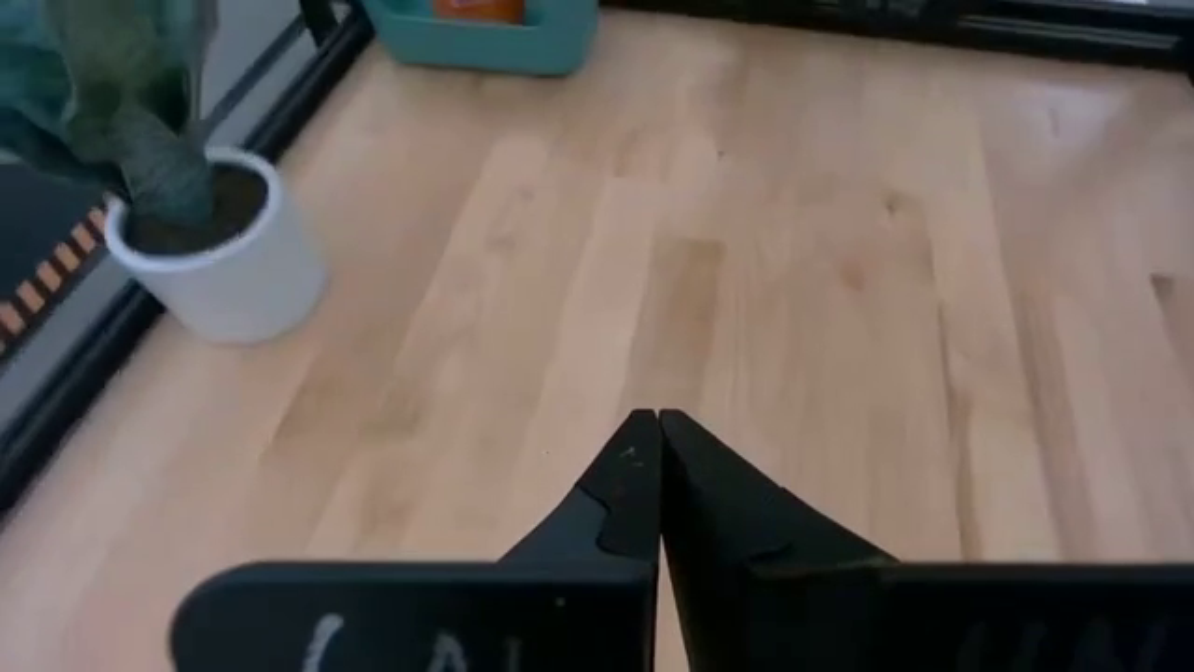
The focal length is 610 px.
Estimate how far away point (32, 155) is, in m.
0.27
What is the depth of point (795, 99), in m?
0.50
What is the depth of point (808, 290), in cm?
39.4
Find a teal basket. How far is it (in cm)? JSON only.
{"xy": [536, 47], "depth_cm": 49.5}
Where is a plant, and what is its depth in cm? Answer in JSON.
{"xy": [101, 56], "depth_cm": 23.2}
